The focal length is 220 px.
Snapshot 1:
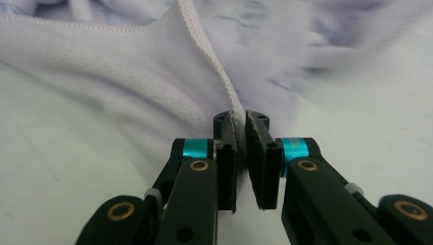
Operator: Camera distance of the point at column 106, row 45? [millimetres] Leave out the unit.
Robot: 137
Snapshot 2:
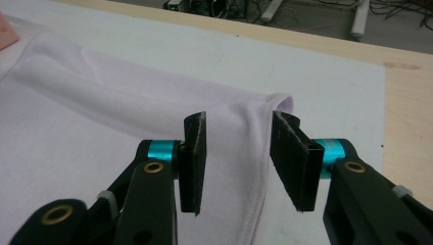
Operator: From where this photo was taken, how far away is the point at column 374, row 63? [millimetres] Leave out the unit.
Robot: 301
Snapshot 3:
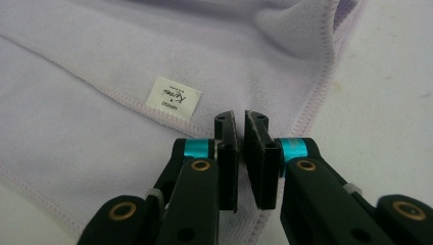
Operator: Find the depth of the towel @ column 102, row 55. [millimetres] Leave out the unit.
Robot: 159
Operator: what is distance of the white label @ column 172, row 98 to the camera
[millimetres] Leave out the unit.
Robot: 128
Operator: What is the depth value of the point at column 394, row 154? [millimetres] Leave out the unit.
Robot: 119
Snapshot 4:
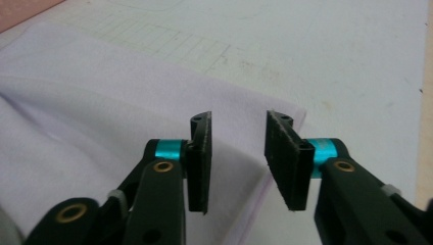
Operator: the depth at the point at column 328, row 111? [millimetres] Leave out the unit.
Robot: 199
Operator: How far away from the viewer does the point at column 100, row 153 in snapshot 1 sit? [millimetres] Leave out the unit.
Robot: 124
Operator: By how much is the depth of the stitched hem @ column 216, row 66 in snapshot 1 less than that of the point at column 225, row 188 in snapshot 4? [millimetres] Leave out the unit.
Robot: 43
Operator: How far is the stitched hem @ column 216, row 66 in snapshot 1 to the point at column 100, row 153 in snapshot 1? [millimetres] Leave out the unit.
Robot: 80
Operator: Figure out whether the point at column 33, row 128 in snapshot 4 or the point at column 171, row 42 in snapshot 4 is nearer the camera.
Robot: point at column 33, row 128 in snapshot 4
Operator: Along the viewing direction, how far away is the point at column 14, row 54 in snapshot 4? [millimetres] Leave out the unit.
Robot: 304
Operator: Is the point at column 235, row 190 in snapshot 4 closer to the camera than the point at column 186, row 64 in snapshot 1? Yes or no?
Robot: No.
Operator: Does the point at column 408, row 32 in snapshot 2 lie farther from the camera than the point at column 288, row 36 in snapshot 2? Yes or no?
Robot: Yes.
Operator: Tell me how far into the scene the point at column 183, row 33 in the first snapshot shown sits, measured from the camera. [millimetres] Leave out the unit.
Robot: 126
